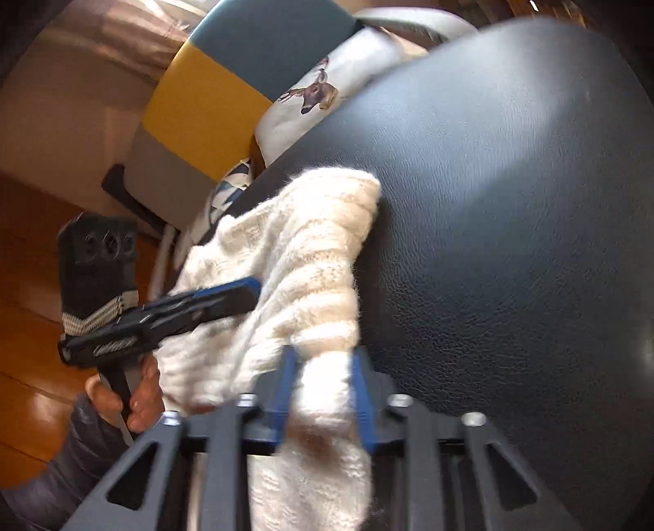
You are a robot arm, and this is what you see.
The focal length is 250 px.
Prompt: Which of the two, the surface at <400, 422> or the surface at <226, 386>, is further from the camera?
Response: The surface at <226, 386> sits farther back.

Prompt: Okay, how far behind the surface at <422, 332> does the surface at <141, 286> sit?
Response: The surface at <141, 286> sits 1.130 m further back.

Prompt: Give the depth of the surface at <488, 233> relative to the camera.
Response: About 0.103 m.

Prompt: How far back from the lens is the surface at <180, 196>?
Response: Depth: 0.894 m.

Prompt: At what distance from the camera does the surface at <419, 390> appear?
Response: 0.105 m, roughly.

